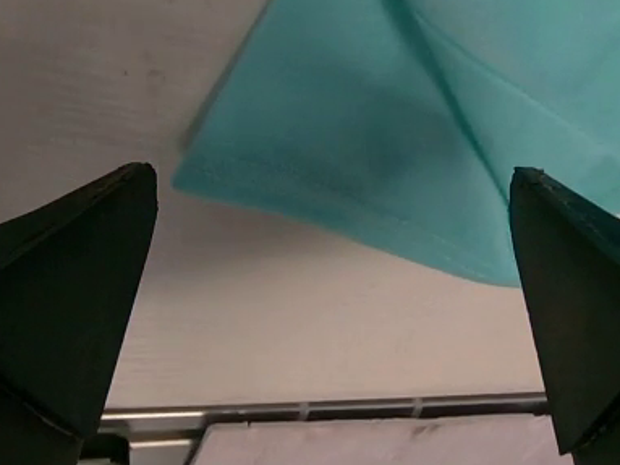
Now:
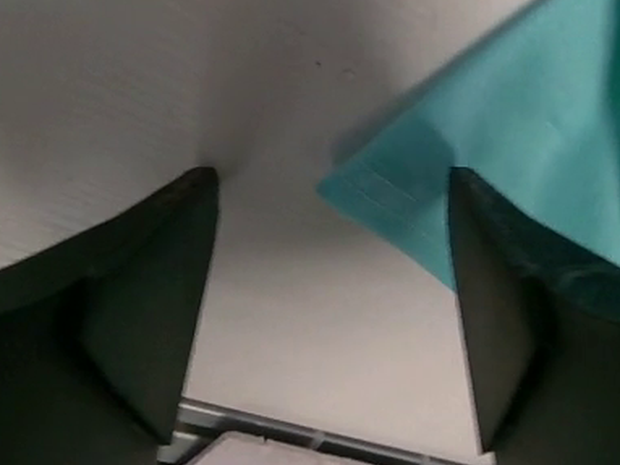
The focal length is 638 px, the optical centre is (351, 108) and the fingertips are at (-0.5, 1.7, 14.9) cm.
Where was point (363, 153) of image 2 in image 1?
[199, 138]
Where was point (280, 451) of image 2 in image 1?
[267, 430]
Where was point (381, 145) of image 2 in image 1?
[212, 125]
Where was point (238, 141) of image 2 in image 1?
[86, 162]
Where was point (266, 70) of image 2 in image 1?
[80, 92]
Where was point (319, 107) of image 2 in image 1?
[143, 111]
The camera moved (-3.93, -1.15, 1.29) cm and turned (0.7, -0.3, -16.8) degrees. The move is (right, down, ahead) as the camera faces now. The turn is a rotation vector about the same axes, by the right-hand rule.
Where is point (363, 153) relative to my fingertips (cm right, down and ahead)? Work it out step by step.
In image 1: (199, 138)
Lens distortion: small
With the camera's turn undone = (199, 138) rotated by (-0.7, 0.3, 16.8) degrees = (199, 101)
Shift in x = 199 - 363 = -164 px
Pixels from centre = 199 - 351 = -152 px
Depth = (focal length * move right - pixels from centre * move ahead) / shift = (638 * (-3.93) - (-152) * 1.29) / (-164) = (-2507.34 - (-196.08)) / (-164) = -2311.26 / (-164) = 14.1 cm
Right of the camera = (x - centre x) * depth / focal length = (363 - 351) * 14.1 / 638 = 0.3 cm
Down from the camera = (y - centre y) * depth / focal length = (153 - 108) * 14.1 / 638 = 1.0 cm
From the fingertips = (right, down, depth) - fingertips = (0.3, 1.0, 14.1) - (-0.5, 1.7, 14.9) = (0.8, -0.7, -0.8) cm
Between the fingers? maybe
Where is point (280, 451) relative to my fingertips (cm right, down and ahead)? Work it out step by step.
In image 1: (267, 430)
Lens distortion: small
With the camera's turn undone = (267, 430) rotated by (-0.7, 0.3, 16.8) degrees = (179, 402)
Shift in x = 179 - 280 = -101 px
Pixels from centre = 179 - 351 = -172 px
Depth = (focal length * move right - pixels from centre * move ahead) / shift = (638 * (-3.93) - (-172) * 1.29) / (-101) = (-2507.34 - (-221.88)) / (-101) = -2285.46 / (-101) = 22.6 cm
Right of the camera = (x - centre x) * depth / focal length = (280 - 351) * 22.6 / 638 = -2.5 cm
Down from the camera = (y - centre y) * depth / focal length = (451 - 108) * 22.6 / 638 = 12.2 cm
From the fingertips = (right, down, depth) - fingertips = (-2.5, 12.2, 22.6) - (-0.5, 1.7, 14.9) = (-2.0, 10.5, 7.7) cm
Between the fingers? no
